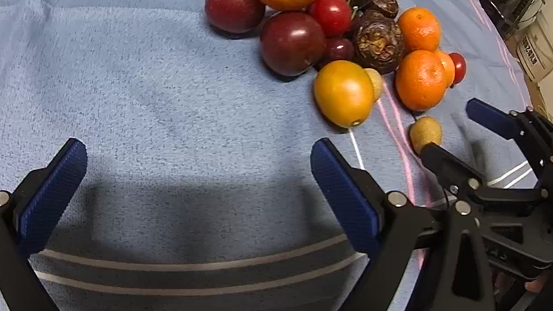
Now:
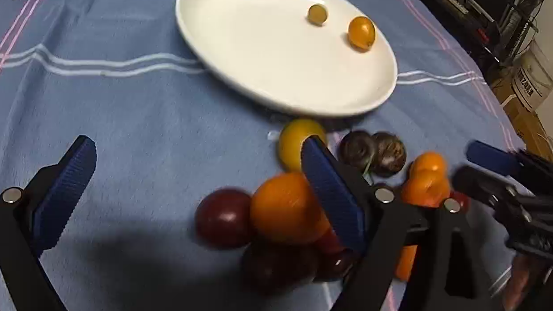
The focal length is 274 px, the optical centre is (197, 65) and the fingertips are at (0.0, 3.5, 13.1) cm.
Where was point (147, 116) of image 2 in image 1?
out of view
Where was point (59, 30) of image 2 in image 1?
out of view
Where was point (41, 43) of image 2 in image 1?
out of view
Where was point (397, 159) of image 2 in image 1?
[389, 5]
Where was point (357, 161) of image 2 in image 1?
out of view
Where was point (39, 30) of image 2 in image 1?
out of view
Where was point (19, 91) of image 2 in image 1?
out of view
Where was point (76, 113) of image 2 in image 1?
out of view
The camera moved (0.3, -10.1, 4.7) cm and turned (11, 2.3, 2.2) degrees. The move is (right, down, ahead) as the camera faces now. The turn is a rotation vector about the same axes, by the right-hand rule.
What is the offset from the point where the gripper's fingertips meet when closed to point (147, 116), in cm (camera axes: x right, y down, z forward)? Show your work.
Same point in image 1: out of view, so can't triangulate
Depth by eye ≈ 21.1 cm
Right of the camera ≈ -4.0 cm
Down from the camera ≈ 4.0 cm
Offset = (right, down, depth) − fingertips = (-4.0, 4.0, 21.1) − (0.0, 3.5, 13.1) = (-4.0, 0.5, 8.0) cm
If I closed now, would that point be between the fingertips? no
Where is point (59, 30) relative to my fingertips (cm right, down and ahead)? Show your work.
Same point in image 1: out of view, so can't triangulate
Depth by eye ≈ 26.7 cm
Right of the camera ≈ -14.9 cm
Down from the camera ≈ -3.7 cm
Offset = (right, down, depth) − fingertips = (-14.9, -3.7, 26.7) − (0.0, 3.5, 13.1) = (-14.9, -7.2, 13.6) cm
If I closed now, would that point be between the fingertips? no
